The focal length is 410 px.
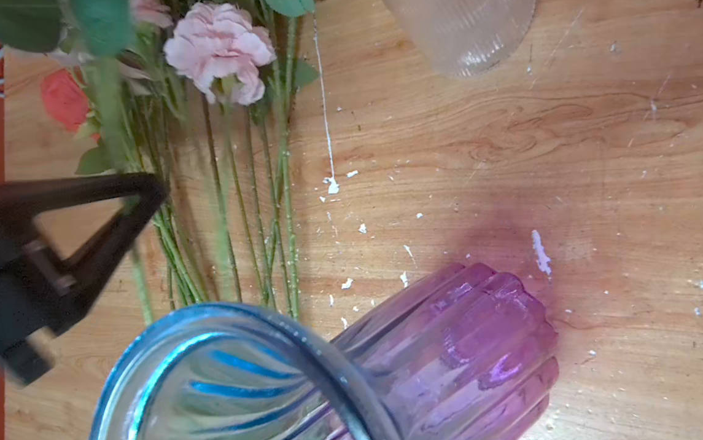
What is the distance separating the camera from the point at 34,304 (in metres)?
0.20

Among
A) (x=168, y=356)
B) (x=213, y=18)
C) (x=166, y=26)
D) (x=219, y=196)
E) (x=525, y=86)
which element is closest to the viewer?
(x=168, y=356)

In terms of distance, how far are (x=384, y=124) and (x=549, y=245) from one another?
0.501ft

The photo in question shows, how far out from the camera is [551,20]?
10.29 inches

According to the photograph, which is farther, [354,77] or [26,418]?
[26,418]

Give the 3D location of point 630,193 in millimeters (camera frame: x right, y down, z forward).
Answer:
(170, -15, 230)

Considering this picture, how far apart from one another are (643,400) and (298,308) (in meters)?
0.27

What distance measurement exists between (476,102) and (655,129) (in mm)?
114

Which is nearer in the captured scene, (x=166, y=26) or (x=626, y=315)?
(x=626, y=315)

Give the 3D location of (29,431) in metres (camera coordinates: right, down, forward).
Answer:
(-0.422, 0.267, 0.607)

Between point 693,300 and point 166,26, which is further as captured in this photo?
point 166,26

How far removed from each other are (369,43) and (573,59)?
0.515 ft

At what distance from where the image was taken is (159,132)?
462 mm

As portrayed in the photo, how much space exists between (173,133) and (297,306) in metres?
0.23

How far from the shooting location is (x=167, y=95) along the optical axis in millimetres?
459

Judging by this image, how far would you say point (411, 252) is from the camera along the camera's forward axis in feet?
1.02

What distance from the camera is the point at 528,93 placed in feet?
0.88

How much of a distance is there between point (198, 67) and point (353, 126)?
12.3 centimetres

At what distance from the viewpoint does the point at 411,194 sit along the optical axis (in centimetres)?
31.2

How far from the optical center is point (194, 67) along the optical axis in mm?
345

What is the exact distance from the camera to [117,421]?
0.14m

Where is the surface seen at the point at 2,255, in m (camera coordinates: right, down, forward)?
(-0.140, 0.014, 0.191)

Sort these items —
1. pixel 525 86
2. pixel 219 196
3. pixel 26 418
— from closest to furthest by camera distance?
pixel 525 86 → pixel 219 196 → pixel 26 418
